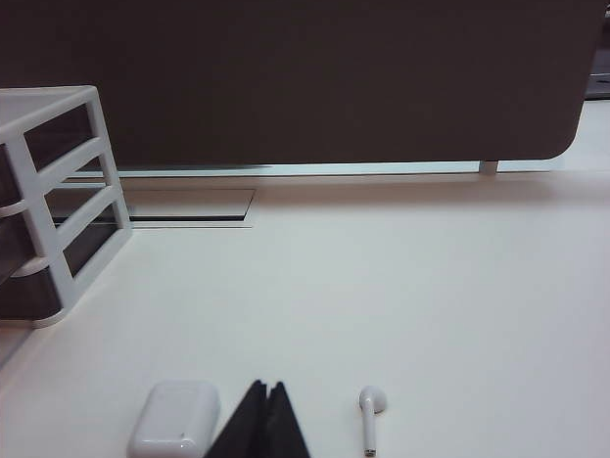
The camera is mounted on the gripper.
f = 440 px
The range from the camera to the earphone case at column 172, row 422 is 10 inches.
The 3D distance between the spot at column 410, row 297 and the wireless earphone at column 370, row 415 comes to 5 inches.
The estimated distance from the earphone case at column 172, row 422 to the spot at column 417, row 330 is 7 inches.
The camera is separated from the spot at column 417, row 330 by 13 inches.
For the wireless earphone at column 370, row 415 versus the spot at column 204, row 19, the deeper object is the spot at column 204, row 19.
